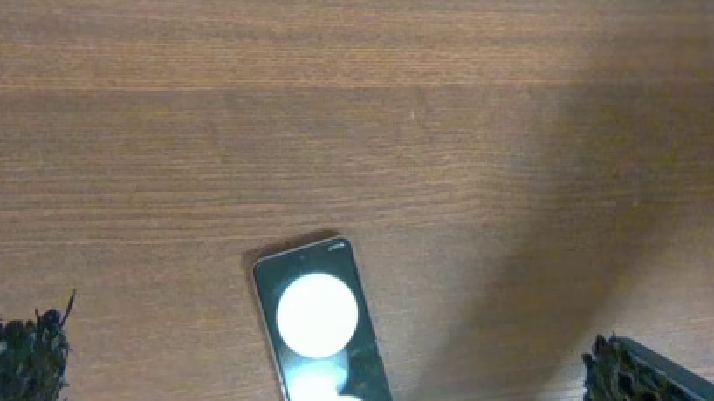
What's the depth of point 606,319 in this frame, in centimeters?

46.5 cm

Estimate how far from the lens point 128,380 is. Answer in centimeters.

36.3 cm

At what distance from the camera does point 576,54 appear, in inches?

18.6 in

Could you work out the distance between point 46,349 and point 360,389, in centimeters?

33.3 cm

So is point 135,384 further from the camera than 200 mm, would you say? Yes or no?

Yes

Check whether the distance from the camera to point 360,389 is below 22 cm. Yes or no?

No

